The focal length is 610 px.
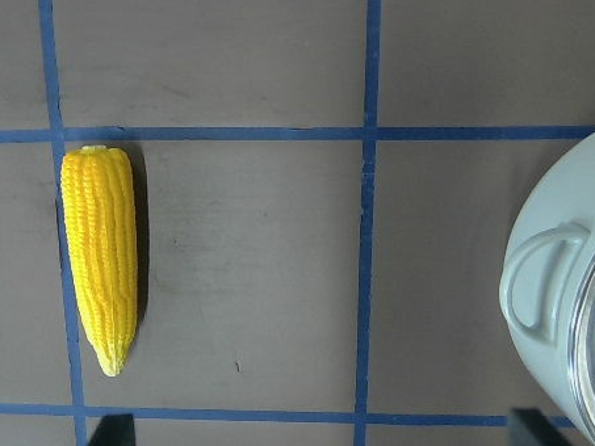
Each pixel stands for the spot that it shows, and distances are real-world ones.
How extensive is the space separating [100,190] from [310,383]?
0.758 ft

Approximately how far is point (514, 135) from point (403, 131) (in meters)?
0.08

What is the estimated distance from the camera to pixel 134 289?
1.519 feet

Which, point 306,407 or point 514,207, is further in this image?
point 306,407

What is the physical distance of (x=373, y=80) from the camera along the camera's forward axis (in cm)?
44.7

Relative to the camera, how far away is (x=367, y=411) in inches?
20.13

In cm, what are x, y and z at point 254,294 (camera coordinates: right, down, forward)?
(-3.5, 5.7, 48.9)

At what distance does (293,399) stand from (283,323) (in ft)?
0.22

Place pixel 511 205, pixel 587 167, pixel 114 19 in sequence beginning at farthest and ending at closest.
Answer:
pixel 511 205
pixel 114 19
pixel 587 167

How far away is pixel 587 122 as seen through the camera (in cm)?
45.2

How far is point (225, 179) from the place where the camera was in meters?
0.47

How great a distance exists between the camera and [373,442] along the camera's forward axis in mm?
518

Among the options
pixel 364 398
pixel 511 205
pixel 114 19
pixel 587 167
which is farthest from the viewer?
pixel 364 398

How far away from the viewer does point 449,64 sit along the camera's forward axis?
1.455 ft

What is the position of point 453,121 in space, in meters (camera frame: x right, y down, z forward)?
(0.116, -0.076, 0.453)

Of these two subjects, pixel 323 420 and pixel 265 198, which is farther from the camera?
pixel 323 420

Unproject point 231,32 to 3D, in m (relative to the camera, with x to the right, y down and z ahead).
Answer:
(-0.048, -0.140, 0.439)

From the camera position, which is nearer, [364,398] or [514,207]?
[514,207]

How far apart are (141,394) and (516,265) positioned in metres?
0.33

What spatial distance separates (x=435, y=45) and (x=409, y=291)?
0.19m

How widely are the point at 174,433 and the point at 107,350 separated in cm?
10.7

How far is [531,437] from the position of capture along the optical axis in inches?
5.33

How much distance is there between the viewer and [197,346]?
50.1 centimetres
